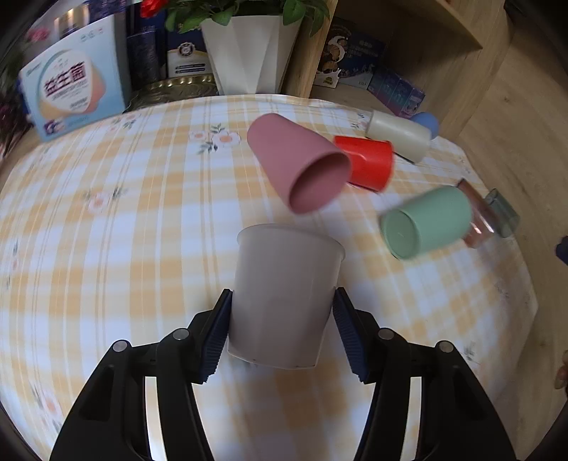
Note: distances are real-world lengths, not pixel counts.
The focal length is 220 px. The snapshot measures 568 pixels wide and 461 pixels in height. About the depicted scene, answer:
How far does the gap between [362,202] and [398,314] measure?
131 mm

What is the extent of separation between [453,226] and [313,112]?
0.889 feet

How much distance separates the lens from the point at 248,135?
225 mm

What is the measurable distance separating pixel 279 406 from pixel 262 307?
0.096 metres

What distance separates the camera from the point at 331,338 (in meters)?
0.155

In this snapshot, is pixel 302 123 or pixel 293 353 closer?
pixel 293 353

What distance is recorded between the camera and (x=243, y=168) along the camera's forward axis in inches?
9.13

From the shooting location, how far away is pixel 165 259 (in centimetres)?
16.2

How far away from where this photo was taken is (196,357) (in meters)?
0.064

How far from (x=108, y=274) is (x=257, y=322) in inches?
5.86

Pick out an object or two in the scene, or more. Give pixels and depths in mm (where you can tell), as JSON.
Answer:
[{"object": "pale grey-white cup", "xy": [284, 294], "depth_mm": 90}, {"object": "box", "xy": [71, 92]}, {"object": "checked tablecloth", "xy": [124, 231], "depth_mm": 166}, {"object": "white flower pot", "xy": [249, 53], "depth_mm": 248}]

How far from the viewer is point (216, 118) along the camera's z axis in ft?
0.911

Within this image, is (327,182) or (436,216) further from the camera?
(327,182)

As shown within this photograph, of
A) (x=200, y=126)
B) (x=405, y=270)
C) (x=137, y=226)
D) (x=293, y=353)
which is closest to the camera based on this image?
(x=293, y=353)

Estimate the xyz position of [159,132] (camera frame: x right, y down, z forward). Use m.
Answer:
(-0.172, -0.144, 0.246)

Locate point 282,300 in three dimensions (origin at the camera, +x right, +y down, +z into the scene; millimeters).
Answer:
(0, 27, 90)

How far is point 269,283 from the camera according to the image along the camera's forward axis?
0.092 meters

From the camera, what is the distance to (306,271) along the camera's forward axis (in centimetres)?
9.3
